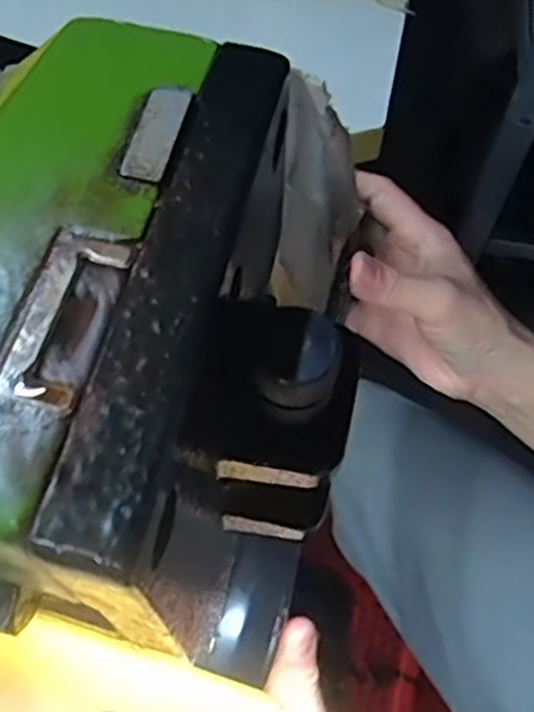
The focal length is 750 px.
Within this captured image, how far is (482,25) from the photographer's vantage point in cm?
117.8

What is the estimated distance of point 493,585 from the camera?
582mm

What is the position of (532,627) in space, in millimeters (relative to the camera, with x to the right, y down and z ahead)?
(180, 183, 566)

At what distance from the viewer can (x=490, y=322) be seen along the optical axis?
38.8cm

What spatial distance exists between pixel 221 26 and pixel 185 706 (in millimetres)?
623

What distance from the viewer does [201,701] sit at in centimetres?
13.6

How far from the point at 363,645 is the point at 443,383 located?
778mm

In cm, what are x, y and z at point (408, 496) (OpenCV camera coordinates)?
(10.6, 10.5, 60.5)

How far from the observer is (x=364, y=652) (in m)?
1.09

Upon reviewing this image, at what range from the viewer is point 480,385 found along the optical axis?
1.353ft

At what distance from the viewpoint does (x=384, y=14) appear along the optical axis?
2.037 feet

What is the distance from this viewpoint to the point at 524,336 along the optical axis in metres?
0.40

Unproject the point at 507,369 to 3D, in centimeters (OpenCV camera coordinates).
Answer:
(12.2, 0.5, 40.1)

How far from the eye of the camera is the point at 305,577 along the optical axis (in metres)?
1.17
